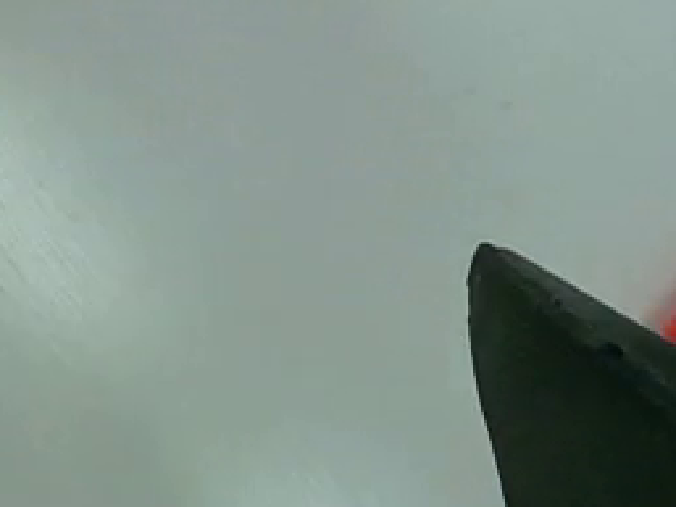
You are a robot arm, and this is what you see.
Q: How far away does the point at (x=535, y=292) sit from the point where this was shot (metres)? Roughly is fine.
A: Around 0.13 meters
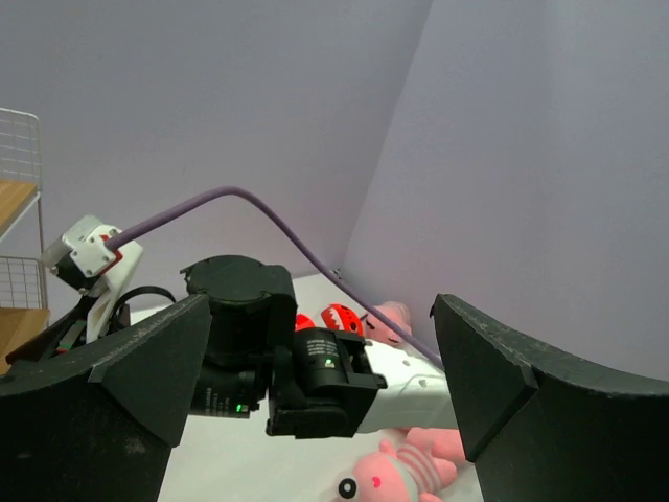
Q: How far away does the point at (x=365, y=163) sit from the point where this was shot (metres)? Roughly is fine.
A: Around 1.09 meters
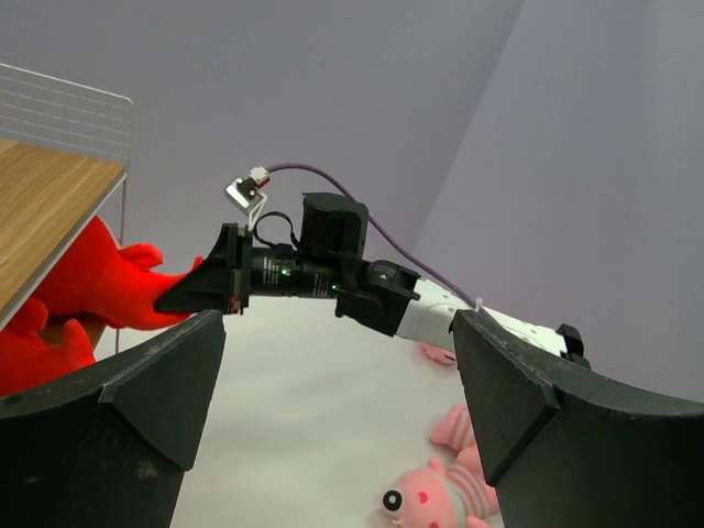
Q: How far away does the point at (x=88, y=508) sit from the point where this was shot (metres)? Roughly is fine.
A: Around 0.08 meters
